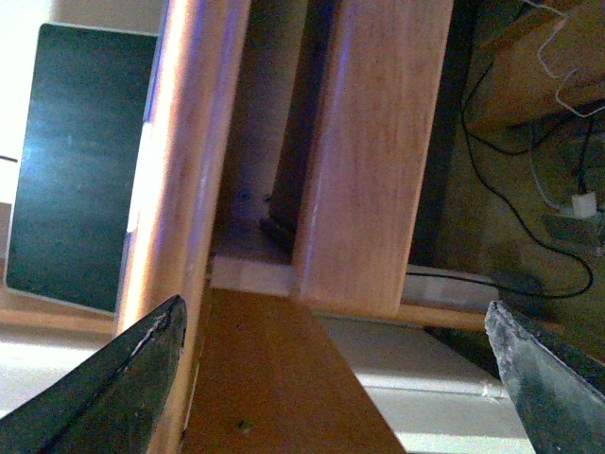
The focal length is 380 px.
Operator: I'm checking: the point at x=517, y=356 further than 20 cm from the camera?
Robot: no
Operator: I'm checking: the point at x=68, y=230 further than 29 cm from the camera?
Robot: yes
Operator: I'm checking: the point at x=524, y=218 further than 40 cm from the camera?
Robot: yes
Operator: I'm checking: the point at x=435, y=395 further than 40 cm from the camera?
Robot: yes
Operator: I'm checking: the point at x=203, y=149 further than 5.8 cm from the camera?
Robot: yes
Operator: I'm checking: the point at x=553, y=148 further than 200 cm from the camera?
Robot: no
